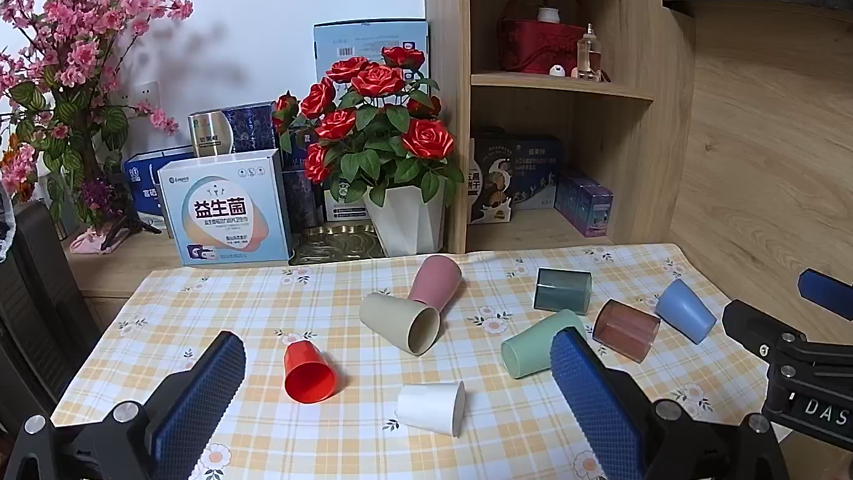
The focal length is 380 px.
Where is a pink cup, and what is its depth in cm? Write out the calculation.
Position in the image: (433, 280)
Edges: (417, 272), (455, 291)
Size in the image = sqrt((455 - 417)^2 + (291 - 272)^2) = 42 px
Actual size ≈ 6.7 cm
Distance from the camera = focal length * actual size / size in the image = 380 * 6.7 / 42 = 60.6 cm
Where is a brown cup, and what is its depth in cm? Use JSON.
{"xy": [626, 330], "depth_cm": 44.6}
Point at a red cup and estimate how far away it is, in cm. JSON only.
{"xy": [309, 373], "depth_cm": 45.0}
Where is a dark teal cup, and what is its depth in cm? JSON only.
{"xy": [563, 290], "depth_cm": 54.7}
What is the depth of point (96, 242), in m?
0.86
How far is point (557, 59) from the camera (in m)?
0.75
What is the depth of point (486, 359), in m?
0.49
